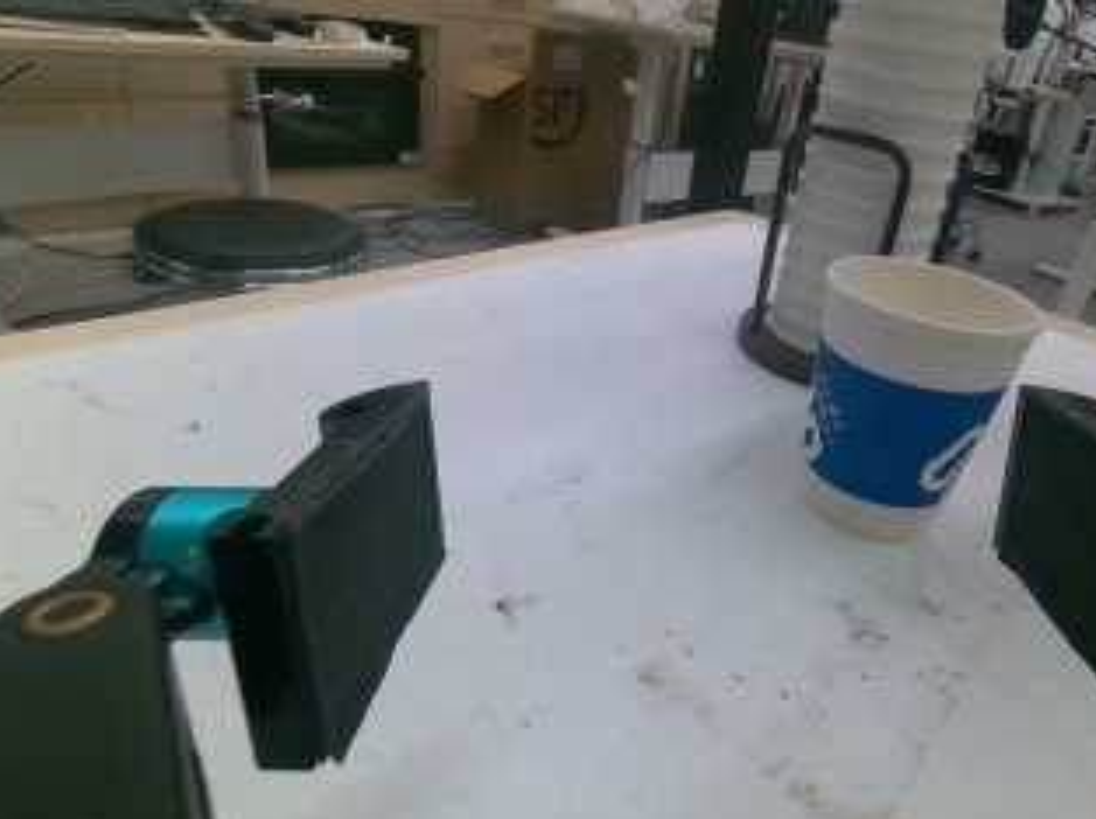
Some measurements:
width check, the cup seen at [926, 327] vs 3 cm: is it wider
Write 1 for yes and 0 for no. 1
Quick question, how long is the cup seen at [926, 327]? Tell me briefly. Around 11.0 cm, longest side.
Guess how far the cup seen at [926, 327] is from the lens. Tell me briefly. Approximately 24.6 cm.
